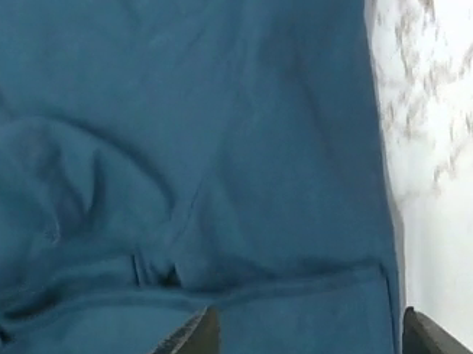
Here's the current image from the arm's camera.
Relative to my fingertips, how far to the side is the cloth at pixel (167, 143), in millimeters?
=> 80 left
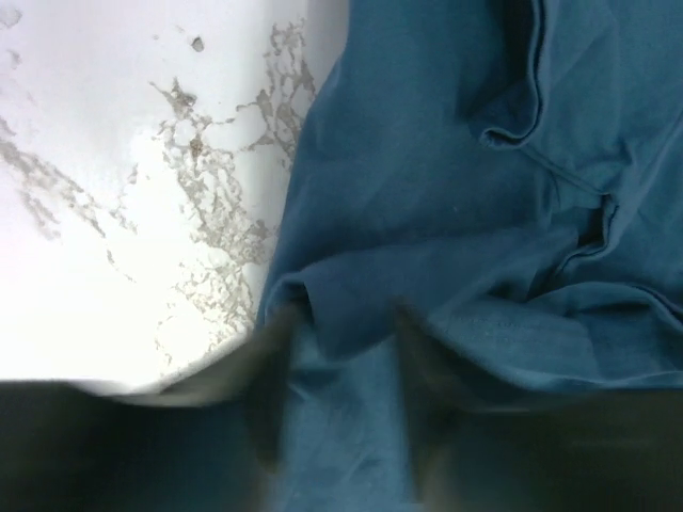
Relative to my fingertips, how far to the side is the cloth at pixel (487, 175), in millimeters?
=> 58 right
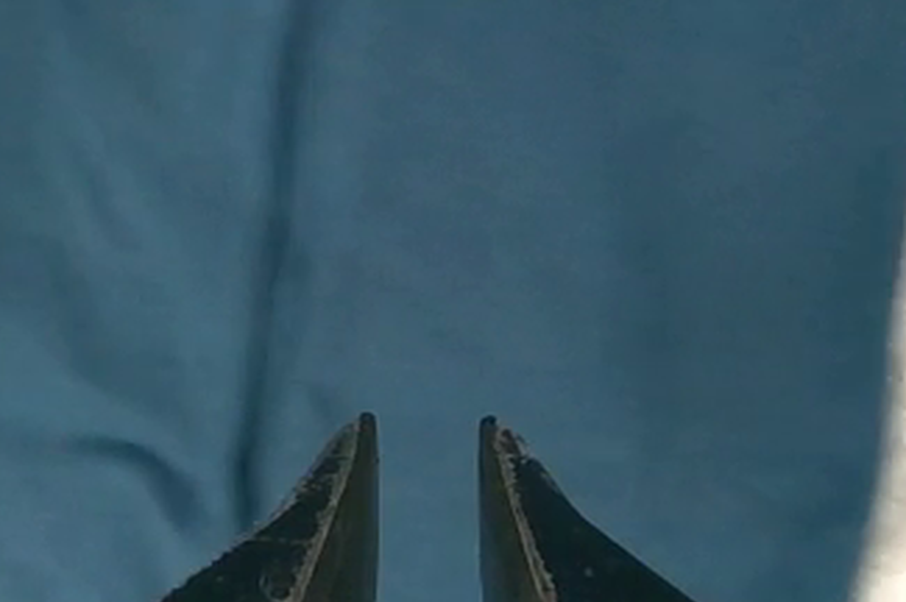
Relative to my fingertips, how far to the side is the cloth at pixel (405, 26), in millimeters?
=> 4 left
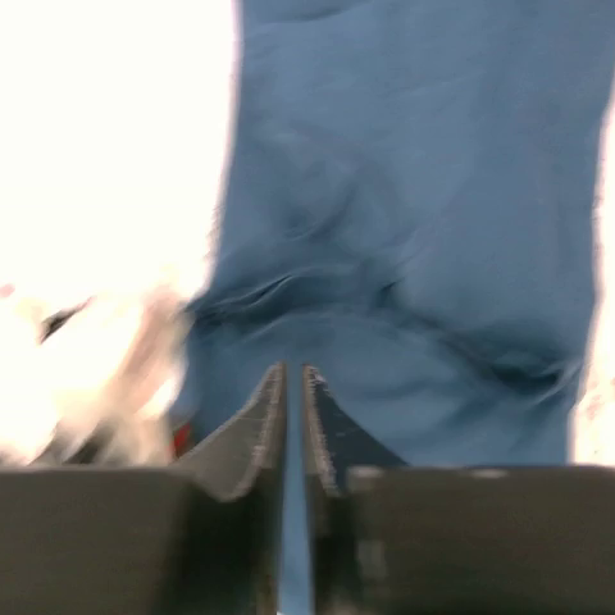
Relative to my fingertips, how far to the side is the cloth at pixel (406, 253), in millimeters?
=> 67 right
